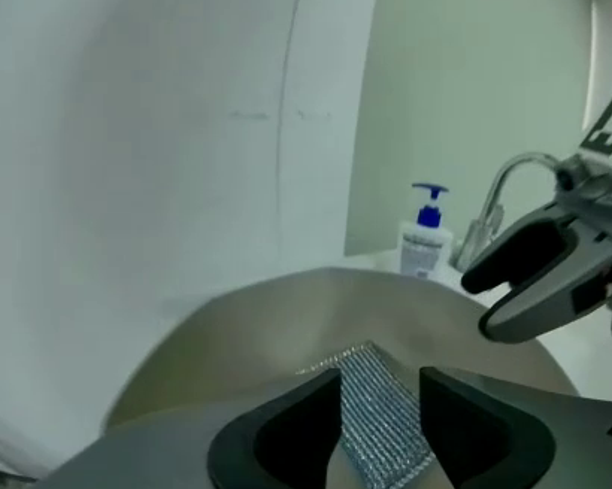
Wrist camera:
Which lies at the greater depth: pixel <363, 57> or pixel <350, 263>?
pixel <350, 263>
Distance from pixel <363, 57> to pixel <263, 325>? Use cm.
32.8
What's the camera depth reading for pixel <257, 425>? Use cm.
5.3
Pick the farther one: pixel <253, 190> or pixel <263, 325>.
pixel <253, 190>
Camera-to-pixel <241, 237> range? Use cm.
29.5
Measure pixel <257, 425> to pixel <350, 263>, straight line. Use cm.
30.5
